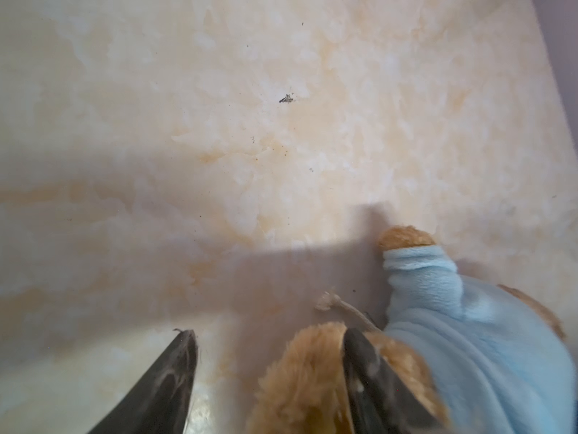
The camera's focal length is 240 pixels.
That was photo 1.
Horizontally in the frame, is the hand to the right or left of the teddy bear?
left
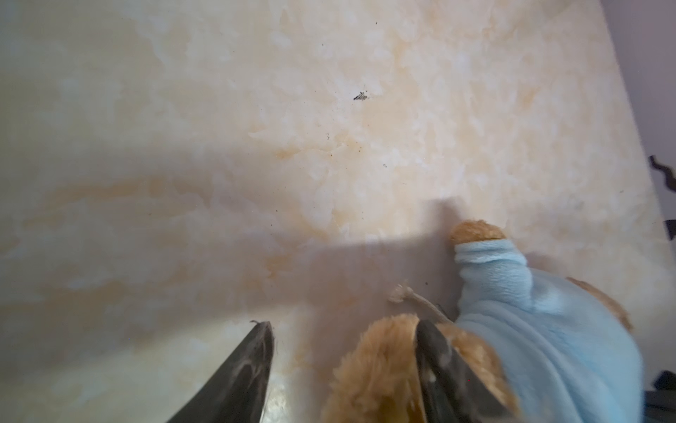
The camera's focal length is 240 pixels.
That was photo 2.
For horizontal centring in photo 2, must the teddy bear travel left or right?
left
